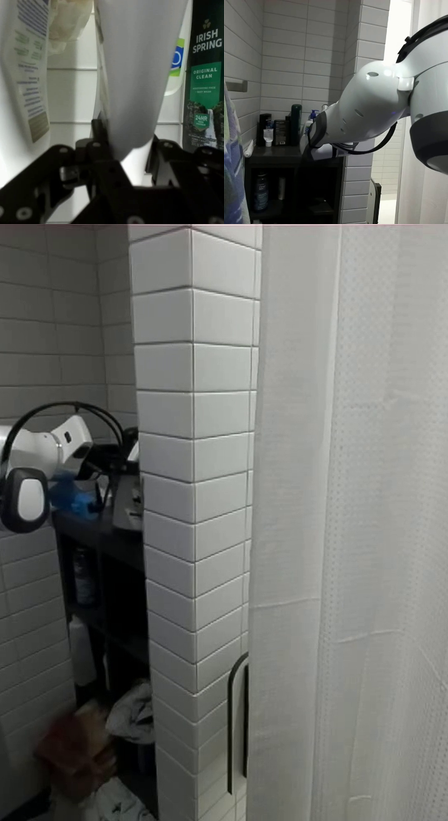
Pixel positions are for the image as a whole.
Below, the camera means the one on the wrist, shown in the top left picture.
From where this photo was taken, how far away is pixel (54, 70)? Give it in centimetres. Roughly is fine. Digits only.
30
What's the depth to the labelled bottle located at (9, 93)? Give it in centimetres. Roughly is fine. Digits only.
13
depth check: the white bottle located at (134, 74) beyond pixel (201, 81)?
no
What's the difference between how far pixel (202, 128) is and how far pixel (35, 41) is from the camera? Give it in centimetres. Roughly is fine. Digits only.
12
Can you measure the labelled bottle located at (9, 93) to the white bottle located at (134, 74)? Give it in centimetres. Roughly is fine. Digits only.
7
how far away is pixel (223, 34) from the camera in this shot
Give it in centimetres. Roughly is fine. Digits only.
27
